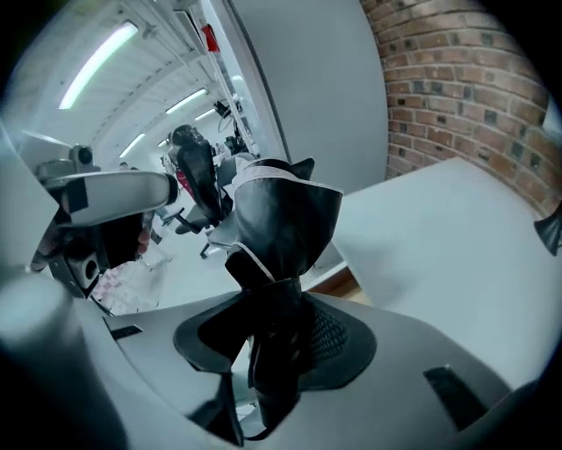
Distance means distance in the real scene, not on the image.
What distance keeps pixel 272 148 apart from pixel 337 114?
25.7 cm

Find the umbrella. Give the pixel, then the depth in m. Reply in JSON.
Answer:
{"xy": [282, 228], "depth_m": 0.095}

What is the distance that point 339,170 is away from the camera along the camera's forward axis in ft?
1.570

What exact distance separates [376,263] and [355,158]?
0.499m

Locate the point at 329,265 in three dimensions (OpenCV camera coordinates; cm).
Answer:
(37.8, 29.1, 89.5)

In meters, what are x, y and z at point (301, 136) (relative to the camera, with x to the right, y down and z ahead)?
(0.078, -0.289, 0.377)

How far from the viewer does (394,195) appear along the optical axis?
7.56 inches

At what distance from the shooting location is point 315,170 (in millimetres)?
457

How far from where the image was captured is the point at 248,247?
0.097m

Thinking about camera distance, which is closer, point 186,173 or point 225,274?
point 186,173

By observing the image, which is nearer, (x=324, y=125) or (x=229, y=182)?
(x=324, y=125)

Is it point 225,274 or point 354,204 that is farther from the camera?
point 225,274

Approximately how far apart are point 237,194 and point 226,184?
3.095 ft

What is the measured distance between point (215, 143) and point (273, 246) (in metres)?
4.567

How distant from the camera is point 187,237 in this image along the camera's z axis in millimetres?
1879

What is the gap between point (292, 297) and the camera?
0.090m

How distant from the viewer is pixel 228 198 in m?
1.195

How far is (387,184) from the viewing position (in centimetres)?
21.8
